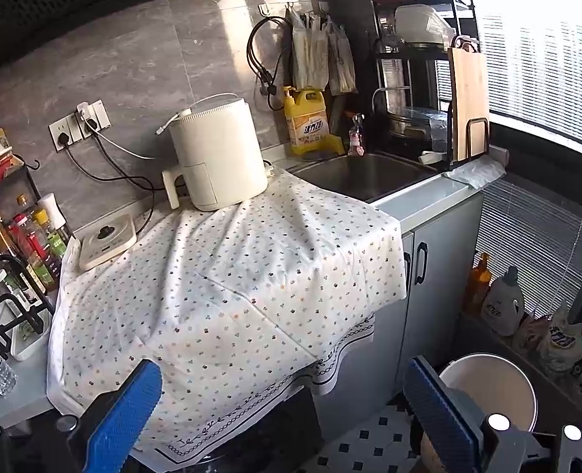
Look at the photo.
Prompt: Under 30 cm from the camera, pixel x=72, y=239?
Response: no

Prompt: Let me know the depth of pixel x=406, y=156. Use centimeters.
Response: 87.3

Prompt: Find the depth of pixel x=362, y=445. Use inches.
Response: 38.8

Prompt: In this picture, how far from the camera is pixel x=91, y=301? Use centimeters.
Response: 54.0

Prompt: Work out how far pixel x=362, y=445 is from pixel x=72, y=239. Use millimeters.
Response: 1273

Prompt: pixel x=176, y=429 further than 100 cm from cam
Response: no

